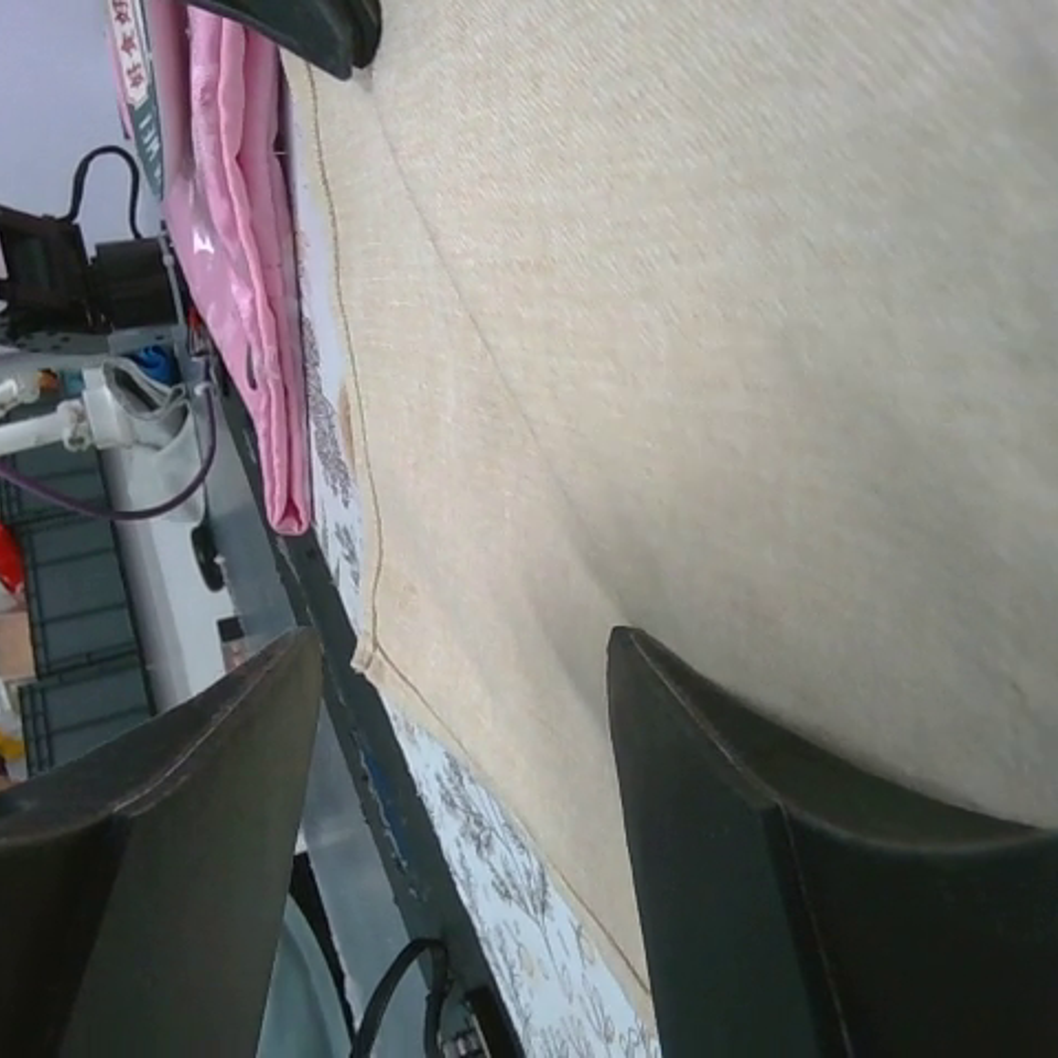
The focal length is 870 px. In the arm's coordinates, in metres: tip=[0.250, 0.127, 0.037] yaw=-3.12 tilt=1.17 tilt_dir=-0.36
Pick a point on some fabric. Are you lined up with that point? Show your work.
Fabric: pixel (746, 329)
Going straight down, the gripper lands at: (603, 611)
Offset right in the image ~ 0.027 m
Offset up in the image ~ 0.059 m
Image right, in the arm's axes = (cos(yaw), sin(yaw)) = (cos(-3.12), sin(-3.12)) = (-1.000, -0.022)
Image up, in the arm's axes = (-sin(yaw), cos(yaw)) = (0.022, -1.000)
Move = offset right * image right + offset up * image up = 0.027 * (-1.000, -0.022) + 0.059 * (0.022, -1.000) = (-0.026, -0.060) m
Goal = tip + move = (0.250, 0.127) + (-0.026, -0.060) = (0.224, 0.067) m
Length of the move = sqrt((-0.026)**2 + (-0.060)**2) = 0.065 m
Lined up (within 0.02 m)? 0.065 >= 0.02, so no
